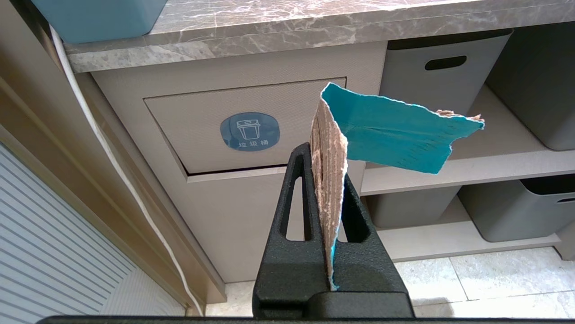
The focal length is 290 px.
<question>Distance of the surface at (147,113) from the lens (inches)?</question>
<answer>That's 18.0 inches.</answer>
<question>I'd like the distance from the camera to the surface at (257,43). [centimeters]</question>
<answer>It's roughly 35.1 centimeters from the lens.</answer>
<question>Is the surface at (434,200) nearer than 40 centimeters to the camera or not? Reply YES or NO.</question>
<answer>NO.</answer>
